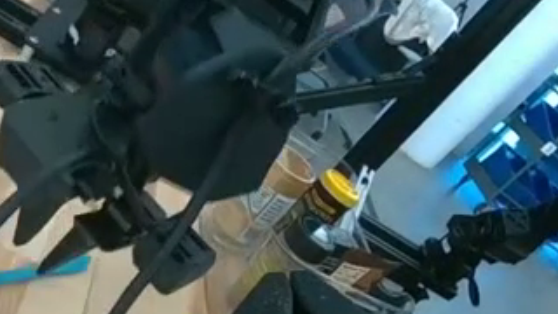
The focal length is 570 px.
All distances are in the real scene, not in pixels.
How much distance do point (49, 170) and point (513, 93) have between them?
4801 millimetres

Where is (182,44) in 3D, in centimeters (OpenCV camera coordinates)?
(-4.4, -5.0, 25.6)

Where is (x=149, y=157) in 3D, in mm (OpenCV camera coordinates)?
(-57, 1, 245)

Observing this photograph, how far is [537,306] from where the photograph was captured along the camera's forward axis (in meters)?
4.145

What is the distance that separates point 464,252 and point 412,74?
1.015 feet

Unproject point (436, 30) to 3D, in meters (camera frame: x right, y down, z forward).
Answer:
(0.942, -0.753, 3.520)

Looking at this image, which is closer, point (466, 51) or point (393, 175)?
point (466, 51)

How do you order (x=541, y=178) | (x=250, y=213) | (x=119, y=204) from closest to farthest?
1. (x=119, y=204)
2. (x=250, y=213)
3. (x=541, y=178)

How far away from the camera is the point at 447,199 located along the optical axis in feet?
14.753

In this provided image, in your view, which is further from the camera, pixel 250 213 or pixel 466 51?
pixel 466 51

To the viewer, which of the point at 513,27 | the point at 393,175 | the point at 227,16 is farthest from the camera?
the point at 393,175

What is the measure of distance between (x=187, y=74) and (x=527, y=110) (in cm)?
493.5

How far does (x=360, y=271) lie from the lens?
0.491 metres

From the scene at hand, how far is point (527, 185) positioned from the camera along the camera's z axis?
4.671 m

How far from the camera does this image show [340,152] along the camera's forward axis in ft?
2.473

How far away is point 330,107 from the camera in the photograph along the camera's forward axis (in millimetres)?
702

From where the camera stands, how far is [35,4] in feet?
2.293

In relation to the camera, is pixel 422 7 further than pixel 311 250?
Yes

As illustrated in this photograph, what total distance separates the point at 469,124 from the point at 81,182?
475.0cm

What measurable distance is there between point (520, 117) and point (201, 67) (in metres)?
4.925

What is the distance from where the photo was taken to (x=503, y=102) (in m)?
4.676

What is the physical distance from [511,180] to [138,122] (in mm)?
4852

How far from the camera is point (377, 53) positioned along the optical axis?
11.574 feet
